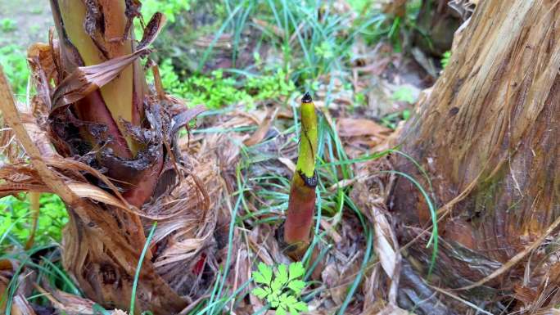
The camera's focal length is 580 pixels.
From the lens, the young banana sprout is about 0.843 m away.
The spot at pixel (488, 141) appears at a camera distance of 0.860 m.
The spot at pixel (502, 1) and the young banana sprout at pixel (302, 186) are 0.388 m apart.
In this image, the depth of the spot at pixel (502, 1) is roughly 0.825 m.
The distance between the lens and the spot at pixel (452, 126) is 0.902 m.
